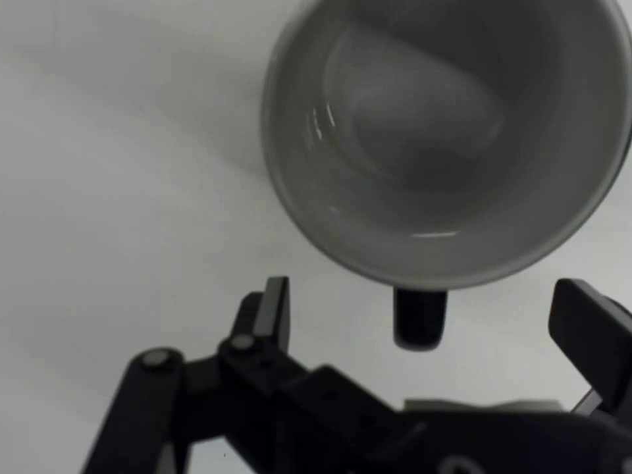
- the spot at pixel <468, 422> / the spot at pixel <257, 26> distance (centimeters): 17
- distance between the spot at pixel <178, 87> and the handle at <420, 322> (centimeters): 15
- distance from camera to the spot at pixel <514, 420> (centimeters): 9
